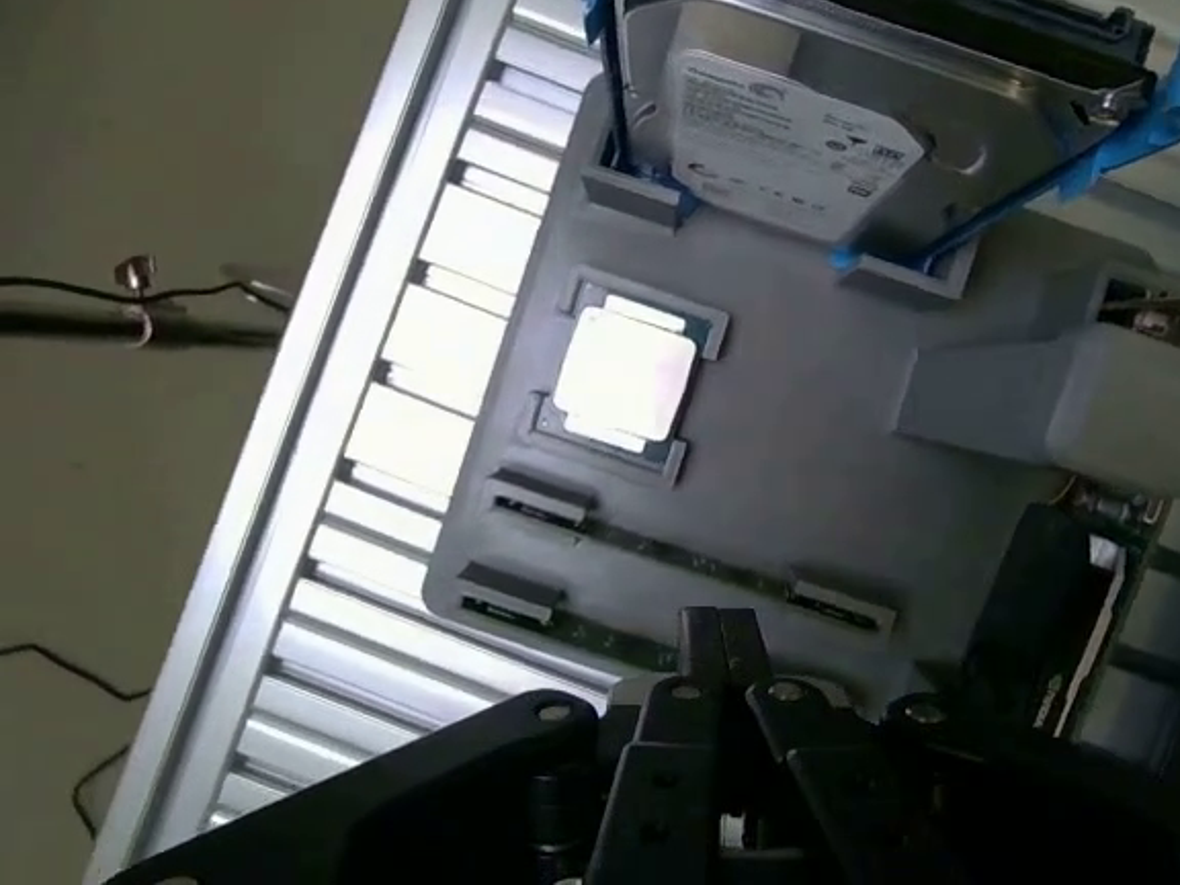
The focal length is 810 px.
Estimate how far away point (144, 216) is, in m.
1.142
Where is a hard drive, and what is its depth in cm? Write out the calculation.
Location: (857, 105)
Endpoints: (618, 8), (1070, 159)
Span in the image = √((1070 − 618)² + (159 − 8)²) = 477 px
Real span ≈ 9.8 cm
Distance = focal length × real span ÷ span in the image = 810 × 9.8 ÷ 477 = 16.6 cm
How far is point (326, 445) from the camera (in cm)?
30.1
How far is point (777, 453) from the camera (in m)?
0.289
